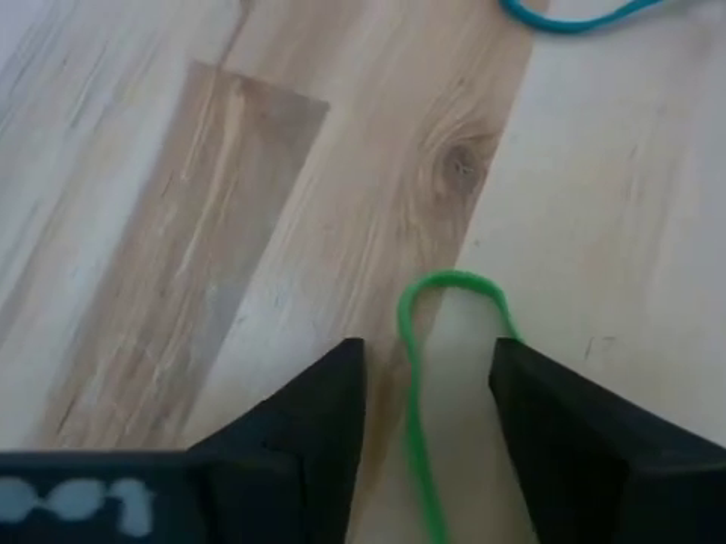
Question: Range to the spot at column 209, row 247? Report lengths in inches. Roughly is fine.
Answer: 5 in.

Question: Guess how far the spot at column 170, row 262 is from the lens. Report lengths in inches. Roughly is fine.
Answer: 5 in.

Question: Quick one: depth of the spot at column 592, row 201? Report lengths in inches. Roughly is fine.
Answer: 5 in.

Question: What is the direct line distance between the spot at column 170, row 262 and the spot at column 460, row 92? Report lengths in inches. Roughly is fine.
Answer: 3 in.

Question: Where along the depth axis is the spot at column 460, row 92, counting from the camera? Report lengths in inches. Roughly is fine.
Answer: 5 in.

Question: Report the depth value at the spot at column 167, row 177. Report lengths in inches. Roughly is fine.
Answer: 5 in.

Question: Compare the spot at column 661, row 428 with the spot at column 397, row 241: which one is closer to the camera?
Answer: The spot at column 661, row 428.

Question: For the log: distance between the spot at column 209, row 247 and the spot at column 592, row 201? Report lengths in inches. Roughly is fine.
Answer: 4 in.

